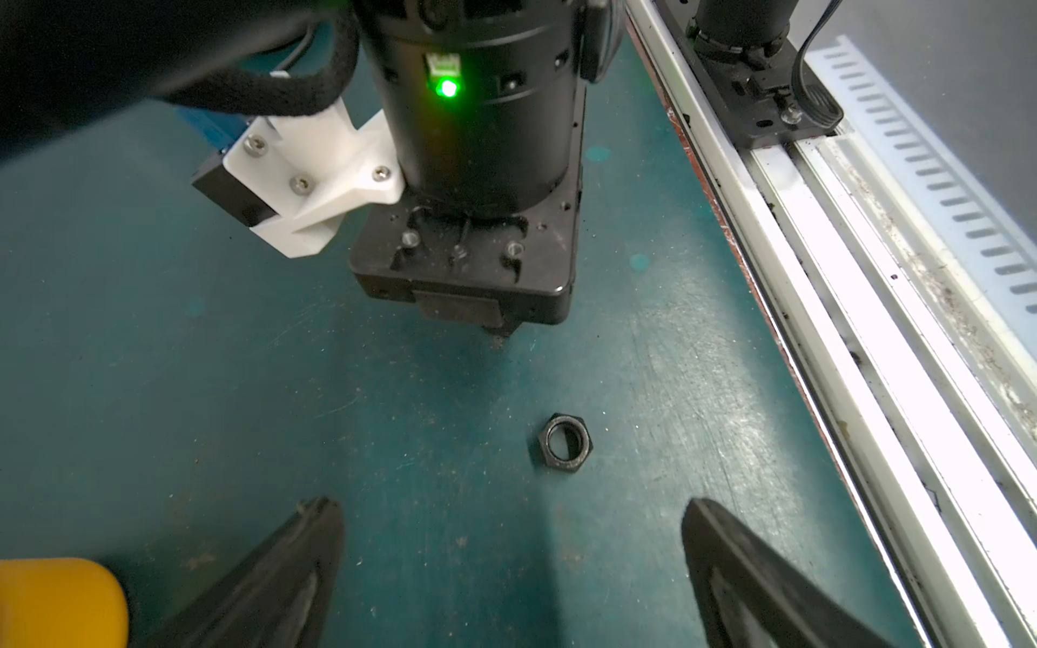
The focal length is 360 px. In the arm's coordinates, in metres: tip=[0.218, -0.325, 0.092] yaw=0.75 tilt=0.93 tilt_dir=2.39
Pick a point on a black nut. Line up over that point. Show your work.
Black nut: pixel (566, 444)
Going straight down, the gripper lands at: (529, 512)
Offset right in the picture ~ 0.019 m
Offset up in the picture ~ 0.029 m
Picture right, in the arm's axes = (cos(yaw), sin(yaw)) = (cos(0.75), sin(0.75)) = (0.732, 0.682)
Picture up, in the arm's axes = (-sin(yaw), cos(yaw)) = (-0.682, 0.732)
Move = offset right * picture right + offset up * picture up = 0.019 * (0.732, 0.682) + 0.029 * (-0.682, 0.732) = (-0.006, 0.034) m
Goal = tip + move = (0.218, -0.325) + (-0.006, 0.034) = (0.212, -0.291) m
Distance to move = sqrt((-0.006)**2 + 0.034**2) = 0.035 m
Lined up to begin with (within 0.02 m)? 0.035 >= 0.02, so no
